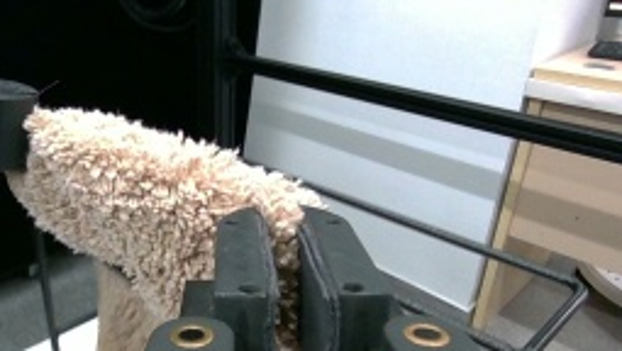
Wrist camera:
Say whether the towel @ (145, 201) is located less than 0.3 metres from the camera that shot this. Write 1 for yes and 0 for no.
1
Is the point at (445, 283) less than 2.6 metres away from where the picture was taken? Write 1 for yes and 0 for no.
1
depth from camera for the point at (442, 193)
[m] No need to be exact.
Close to 1.5 metres.
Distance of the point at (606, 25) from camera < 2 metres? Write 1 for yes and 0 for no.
1
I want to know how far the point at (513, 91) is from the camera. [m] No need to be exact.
About 1.3 metres from the camera.
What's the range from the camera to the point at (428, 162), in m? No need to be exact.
1.5 metres, roughly.
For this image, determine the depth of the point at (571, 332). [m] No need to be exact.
1.6 metres.
